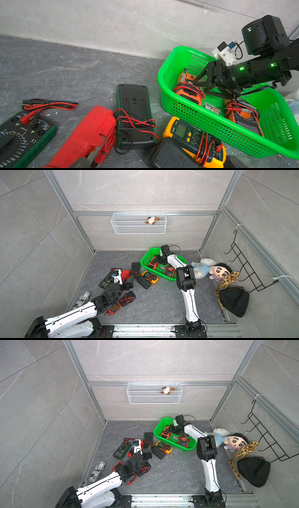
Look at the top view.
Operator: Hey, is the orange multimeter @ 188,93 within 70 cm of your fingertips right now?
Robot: Yes
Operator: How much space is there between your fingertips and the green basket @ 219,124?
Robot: 28.6 cm
